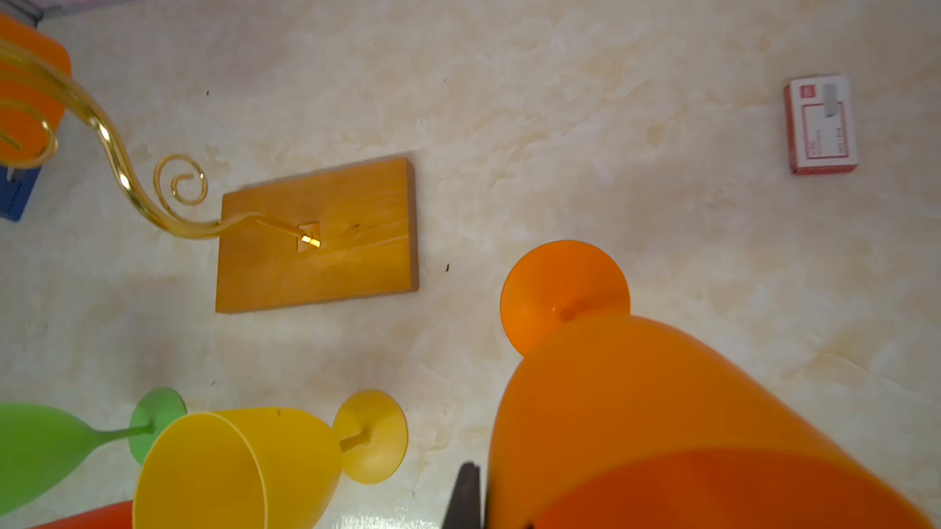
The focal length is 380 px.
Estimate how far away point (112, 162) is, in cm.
21.6
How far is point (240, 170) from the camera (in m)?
0.438
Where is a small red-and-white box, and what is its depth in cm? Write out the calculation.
Pixel: (818, 96)
Edges: (817, 76), (825, 173)
Size in the image = sqrt((825 - 817)**2 + (173 - 76)**2) = 97 px
Real size ~ 7.5 cm
Depth = focal length * real size / size in the image = 380 * 7.5 / 97 = 29.4 cm
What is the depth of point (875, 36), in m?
0.308
